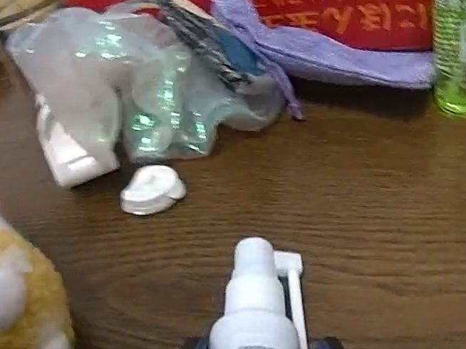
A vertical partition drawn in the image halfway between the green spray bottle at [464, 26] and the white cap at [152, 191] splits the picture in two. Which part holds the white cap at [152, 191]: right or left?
Left
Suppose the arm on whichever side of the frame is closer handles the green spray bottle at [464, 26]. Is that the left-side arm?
No
